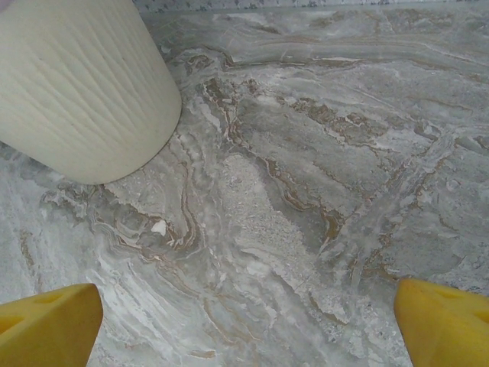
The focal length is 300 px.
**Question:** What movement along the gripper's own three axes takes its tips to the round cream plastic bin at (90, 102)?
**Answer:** 6.5 inches left, 0.6 inches up and 10.0 inches forward

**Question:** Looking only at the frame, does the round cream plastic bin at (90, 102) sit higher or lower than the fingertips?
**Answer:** higher

